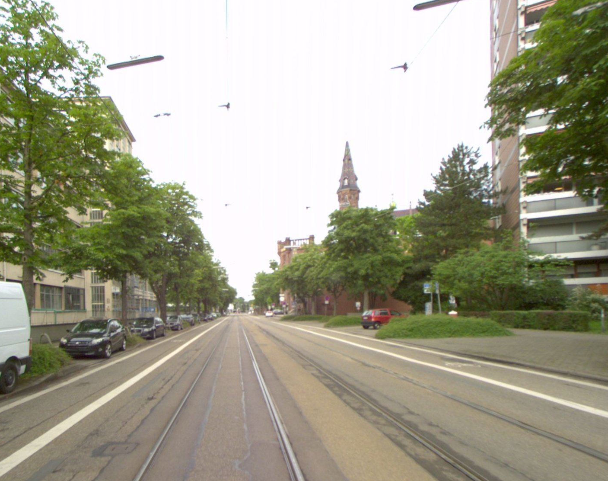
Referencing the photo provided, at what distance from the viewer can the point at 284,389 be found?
7.97 metres

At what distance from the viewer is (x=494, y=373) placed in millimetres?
10460

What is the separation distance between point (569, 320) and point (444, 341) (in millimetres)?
5756

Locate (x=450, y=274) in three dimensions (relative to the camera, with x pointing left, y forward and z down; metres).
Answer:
(-9.53, 28.39, 2.44)

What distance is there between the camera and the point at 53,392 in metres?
7.90

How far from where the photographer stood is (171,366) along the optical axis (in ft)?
37.3

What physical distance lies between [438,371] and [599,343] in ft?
28.4

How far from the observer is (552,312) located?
21609mm

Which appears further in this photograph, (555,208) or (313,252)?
(313,252)

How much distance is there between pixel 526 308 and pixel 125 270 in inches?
941

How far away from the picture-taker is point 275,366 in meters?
11.3

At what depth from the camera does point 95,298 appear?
45200mm

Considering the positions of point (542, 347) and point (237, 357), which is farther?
point (542, 347)

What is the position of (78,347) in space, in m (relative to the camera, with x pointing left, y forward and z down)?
(8.03, 12.47, 3.70)

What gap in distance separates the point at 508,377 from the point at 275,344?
10576 millimetres

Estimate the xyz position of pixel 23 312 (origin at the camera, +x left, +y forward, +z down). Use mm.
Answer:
(6502, 8071, 1585)

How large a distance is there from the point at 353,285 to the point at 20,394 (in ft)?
146

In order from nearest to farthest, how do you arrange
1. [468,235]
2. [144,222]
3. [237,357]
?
1. [237,357]
2. [144,222]
3. [468,235]

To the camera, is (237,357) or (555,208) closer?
(237,357)

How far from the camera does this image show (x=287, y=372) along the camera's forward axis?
10.2 metres

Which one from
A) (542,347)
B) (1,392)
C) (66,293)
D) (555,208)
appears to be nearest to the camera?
(1,392)

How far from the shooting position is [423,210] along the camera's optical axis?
36.2 metres

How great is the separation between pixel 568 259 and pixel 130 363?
27.5 m
